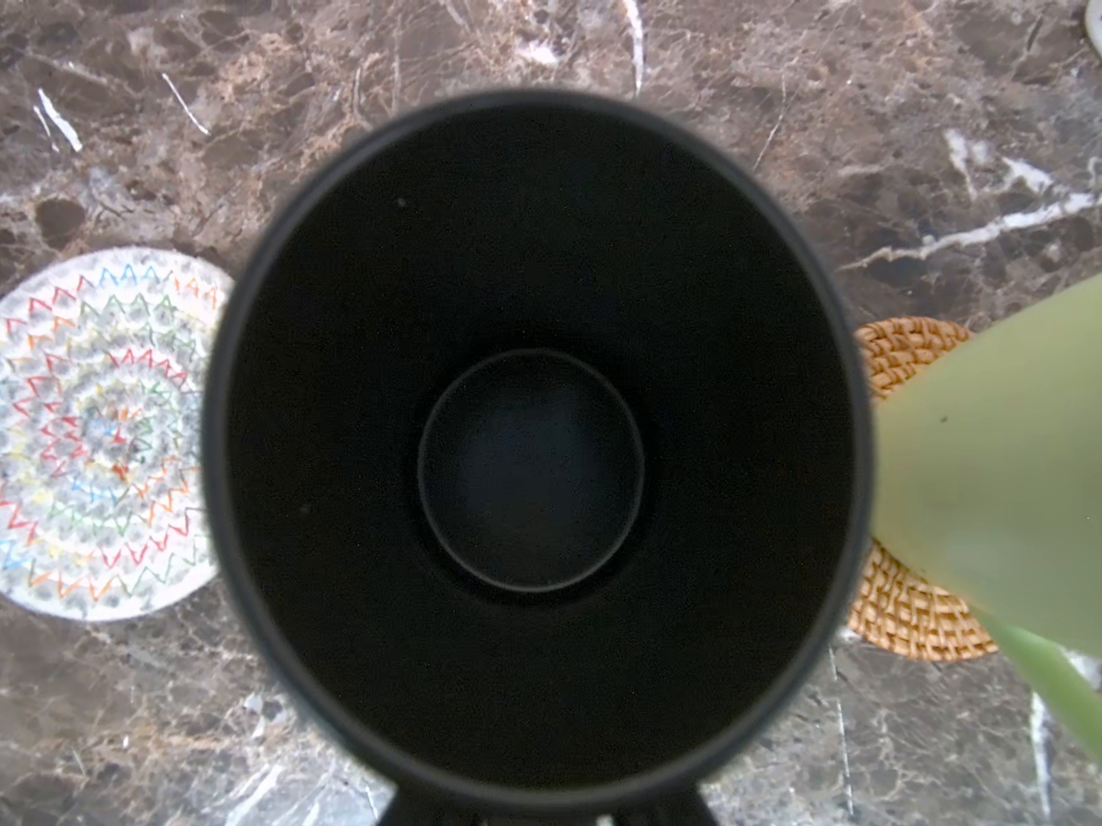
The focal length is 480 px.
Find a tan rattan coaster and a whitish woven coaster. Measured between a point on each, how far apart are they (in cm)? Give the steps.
Tan rattan coaster: pixel (916, 612), depth ≈ 15.4 cm
Whitish woven coaster: pixel (73, 437), depth ≈ 14.6 cm
Offset in the image plane ≈ 26.9 cm
Depth offset = 15.4 − 14.6 = 0.8 cm
Total distance = √(offset in the image plane² + depth offset²) = √(26.9² + 0.8²) = 26.9 cm
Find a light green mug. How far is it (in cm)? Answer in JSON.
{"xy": [1047, 459], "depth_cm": 8.9}
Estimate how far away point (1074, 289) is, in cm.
10.0
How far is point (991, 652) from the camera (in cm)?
15.9
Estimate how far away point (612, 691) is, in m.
0.076
